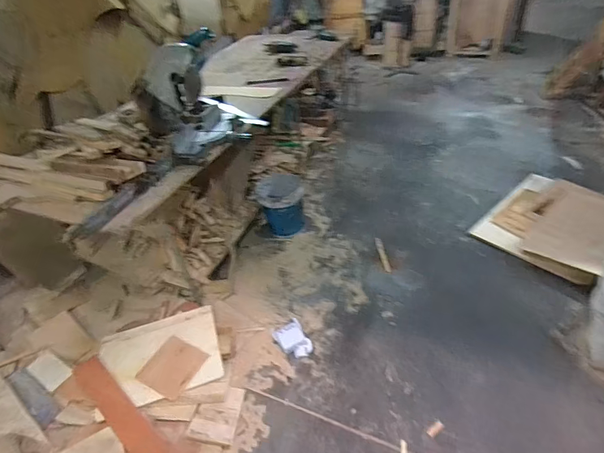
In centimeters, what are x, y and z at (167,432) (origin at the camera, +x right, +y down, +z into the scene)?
(-51.2, 78.6, 140.5)

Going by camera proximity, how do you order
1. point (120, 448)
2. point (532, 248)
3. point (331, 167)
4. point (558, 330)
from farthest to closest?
point (331, 167) → point (532, 248) → point (558, 330) → point (120, 448)

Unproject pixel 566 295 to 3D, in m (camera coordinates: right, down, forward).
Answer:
(1.172, 0.305, 1.634)

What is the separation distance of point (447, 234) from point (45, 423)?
2.089 metres

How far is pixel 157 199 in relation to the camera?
145.4cm

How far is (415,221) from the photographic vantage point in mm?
2156

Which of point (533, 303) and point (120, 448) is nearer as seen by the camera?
point (120, 448)

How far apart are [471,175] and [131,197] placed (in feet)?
6.623

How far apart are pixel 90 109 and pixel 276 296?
1615mm

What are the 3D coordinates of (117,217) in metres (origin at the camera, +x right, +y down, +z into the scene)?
(-0.679, -0.034, 1.359)

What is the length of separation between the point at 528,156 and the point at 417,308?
1.438m

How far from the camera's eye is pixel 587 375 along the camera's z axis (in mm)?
1399

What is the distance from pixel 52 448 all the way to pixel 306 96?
2330mm

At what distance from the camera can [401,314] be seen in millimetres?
1730

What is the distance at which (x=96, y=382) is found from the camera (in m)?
1.599

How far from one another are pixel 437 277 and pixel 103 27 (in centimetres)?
240.0

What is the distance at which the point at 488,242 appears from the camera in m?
1.938

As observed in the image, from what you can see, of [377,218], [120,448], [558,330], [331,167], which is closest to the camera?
[120,448]

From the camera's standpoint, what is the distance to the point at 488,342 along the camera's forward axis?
1.576 meters

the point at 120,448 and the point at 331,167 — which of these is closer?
the point at 120,448

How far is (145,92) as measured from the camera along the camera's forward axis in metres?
1.556

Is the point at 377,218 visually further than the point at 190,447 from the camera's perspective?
Yes

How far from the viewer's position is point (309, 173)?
2612 millimetres
